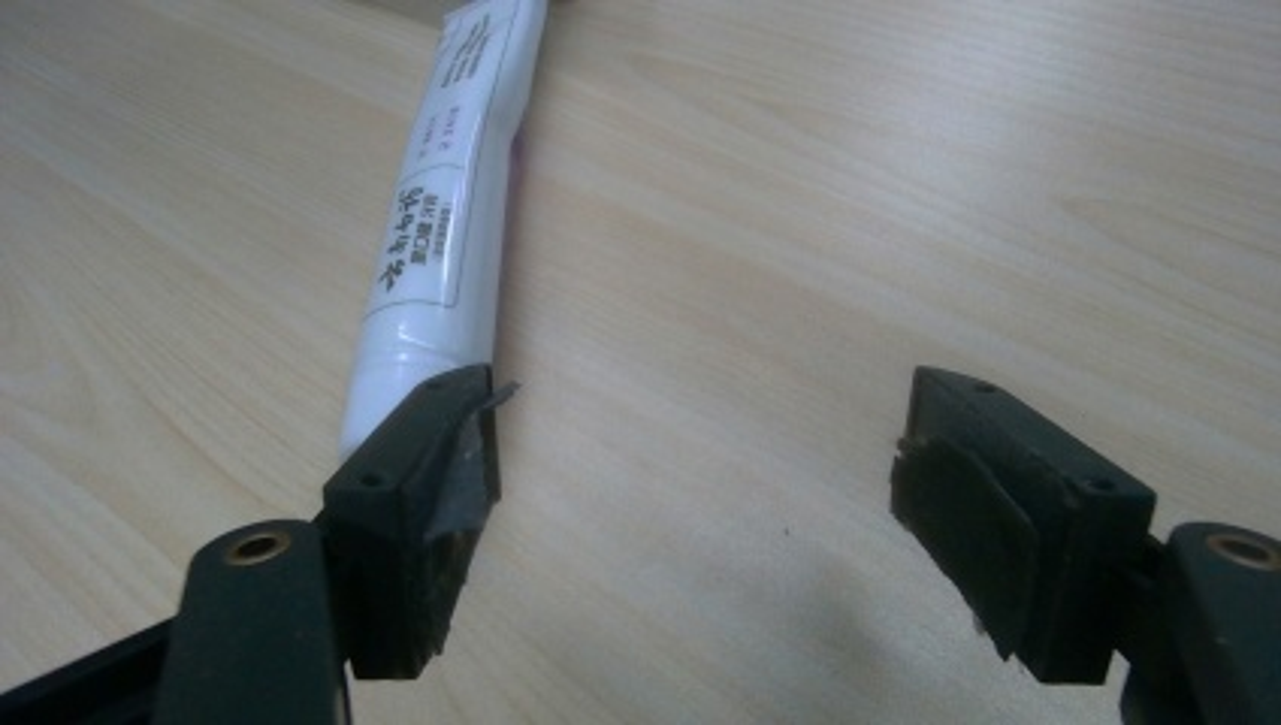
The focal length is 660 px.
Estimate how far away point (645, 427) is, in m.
0.156
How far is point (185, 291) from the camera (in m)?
0.190
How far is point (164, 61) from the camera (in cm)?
25.8
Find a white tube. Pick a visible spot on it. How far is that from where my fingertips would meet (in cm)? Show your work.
Where the fingertips would meet: pixel (691, 400), depth ≈ 11.2 cm
White tube: pixel (433, 297), depth ≈ 14.4 cm
Ahead = object depth - fingertip depth = 14.4 - 11.2 = 3.2 cm
Right of the fingertips ≈ -5.4 cm
Down from the fingertips ≈ -2.1 cm
Straight-line distance = √(ahead² + right² + down²) = √(3.2² + (-5.4)² + (-2.1)²) = 6.6 cm
